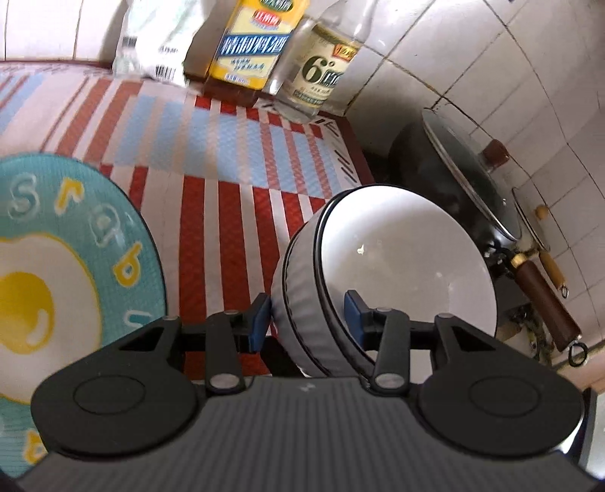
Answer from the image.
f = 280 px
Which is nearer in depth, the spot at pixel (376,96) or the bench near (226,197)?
bench near (226,197)
